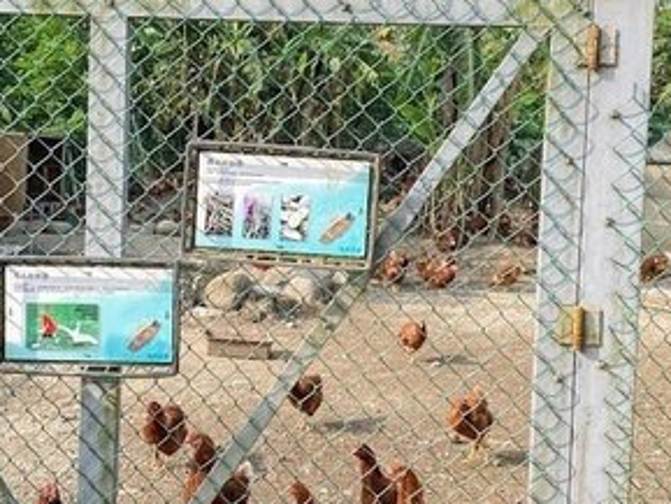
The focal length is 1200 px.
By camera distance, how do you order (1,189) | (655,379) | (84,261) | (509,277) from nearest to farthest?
(84,261) < (655,379) < (509,277) < (1,189)

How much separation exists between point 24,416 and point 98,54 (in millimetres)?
4470

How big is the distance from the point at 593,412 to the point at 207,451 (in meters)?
1.77

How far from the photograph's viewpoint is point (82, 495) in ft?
9.47

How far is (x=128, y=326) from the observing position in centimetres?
278

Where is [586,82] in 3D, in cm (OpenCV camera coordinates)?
(58, -39, 280)

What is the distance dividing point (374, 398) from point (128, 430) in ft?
5.91

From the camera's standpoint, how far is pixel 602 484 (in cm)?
288

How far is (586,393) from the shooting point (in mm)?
2870

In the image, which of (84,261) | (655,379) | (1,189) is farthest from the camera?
(1,189)

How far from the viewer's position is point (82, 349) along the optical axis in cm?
278

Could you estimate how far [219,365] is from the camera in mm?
8335

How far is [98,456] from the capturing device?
9.40 feet

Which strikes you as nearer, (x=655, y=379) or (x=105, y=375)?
(x=105, y=375)

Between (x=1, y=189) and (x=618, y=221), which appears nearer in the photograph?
(x=618, y=221)

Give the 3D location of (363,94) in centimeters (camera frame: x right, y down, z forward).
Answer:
(32, -184, 1399)

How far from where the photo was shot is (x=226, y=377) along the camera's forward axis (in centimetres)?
797

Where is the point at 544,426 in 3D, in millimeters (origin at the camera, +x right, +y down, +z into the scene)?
(492, 410, 2873)

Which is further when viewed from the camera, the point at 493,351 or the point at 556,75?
the point at 493,351

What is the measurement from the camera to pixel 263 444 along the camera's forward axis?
6.24 metres

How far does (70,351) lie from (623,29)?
148cm

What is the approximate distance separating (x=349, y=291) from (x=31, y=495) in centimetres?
286

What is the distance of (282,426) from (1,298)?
13.0 feet
